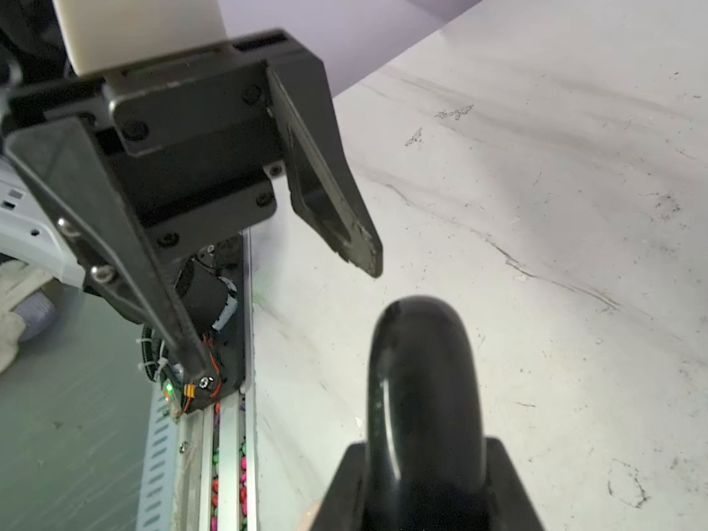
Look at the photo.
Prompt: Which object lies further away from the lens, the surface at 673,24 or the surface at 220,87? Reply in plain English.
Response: The surface at 673,24.

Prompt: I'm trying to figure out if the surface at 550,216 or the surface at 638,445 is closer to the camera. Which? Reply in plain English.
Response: Should be the surface at 638,445.

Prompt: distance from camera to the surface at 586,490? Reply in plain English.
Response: Its depth is about 0.264 metres.

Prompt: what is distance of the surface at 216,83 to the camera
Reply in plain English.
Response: Approximately 0.152 metres.

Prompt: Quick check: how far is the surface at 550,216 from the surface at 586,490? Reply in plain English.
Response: The distance is about 0.196 metres.

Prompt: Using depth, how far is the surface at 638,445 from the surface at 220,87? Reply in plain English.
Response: Approximately 0.294 metres.

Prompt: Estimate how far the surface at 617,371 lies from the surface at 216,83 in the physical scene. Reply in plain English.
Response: Straight line: 0.288 metres.

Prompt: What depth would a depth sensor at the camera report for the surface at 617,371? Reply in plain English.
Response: The depth is 0.279 metres.

